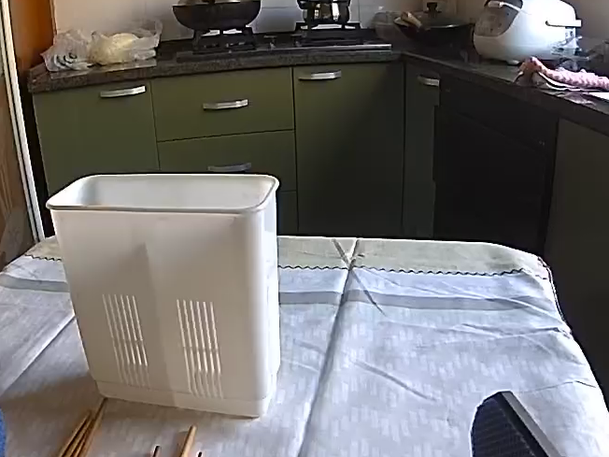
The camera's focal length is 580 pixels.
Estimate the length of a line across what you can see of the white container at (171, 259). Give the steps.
Real size ≈ 16.3 cm
Edge pixels: (162, 174), (164, 404)
Apparent size = √((164 − 162)² + (404 − 174)²) = 230 px
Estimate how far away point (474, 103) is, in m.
1.399
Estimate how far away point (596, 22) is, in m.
1.476
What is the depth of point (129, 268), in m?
0.358
